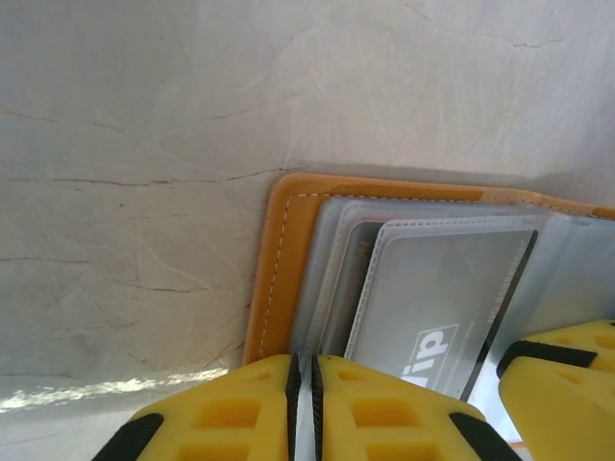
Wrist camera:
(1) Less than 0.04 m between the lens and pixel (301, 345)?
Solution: no
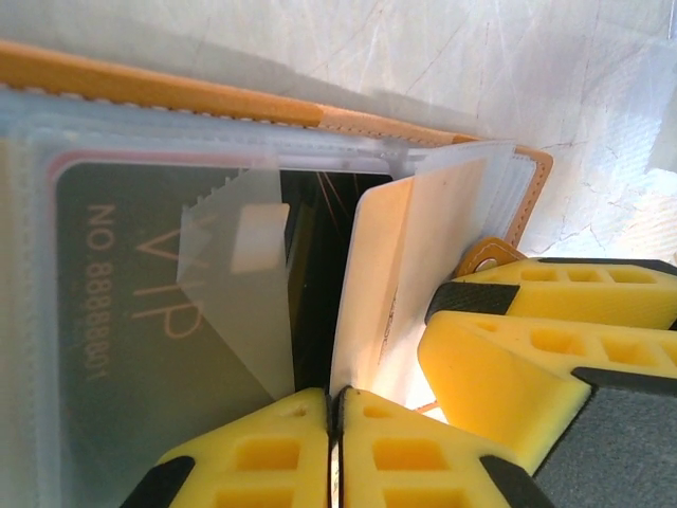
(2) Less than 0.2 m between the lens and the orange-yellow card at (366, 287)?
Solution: yes
